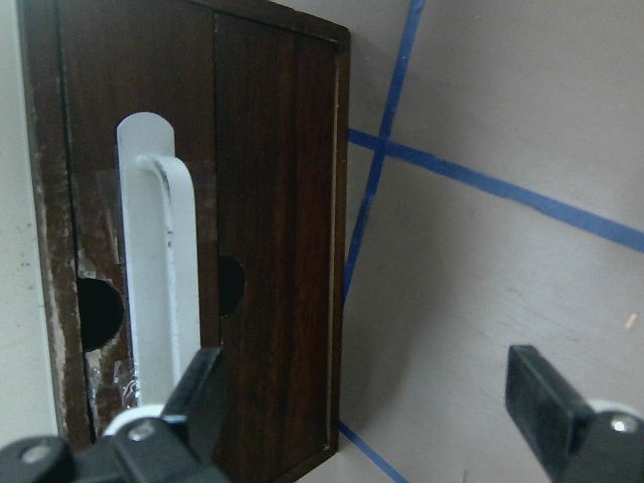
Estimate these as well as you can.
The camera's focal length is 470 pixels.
### From the camera, how far is the spot at pixel (268, 33), in meters?
About 0.286 meters.

### Distance from the spot at pixel (599, 347) to the spot at pixel (268, 33), in meters?
About 0.260 meters.

### Estimate the distance from the camera to the spot at pixel (9, 378). I need it in meters.
About 0.216 meters.

### Say the depth of the spot at pixel (428, 257). I need it in meters.
About 0.317 meters.

### Say which is nearer to the lens: the spot at pixel (149, 264) or the spot at pixel (406, 361).
The spot at pixel (149, 264).

### depth of the spot at pixel (599, 347)
I need it in meters.
About 0.250 meters.

### What's the 3D distance the spot at pixel (149, 264) to the spot at pixel (9, 378), in meters?
About 0.080 meters.

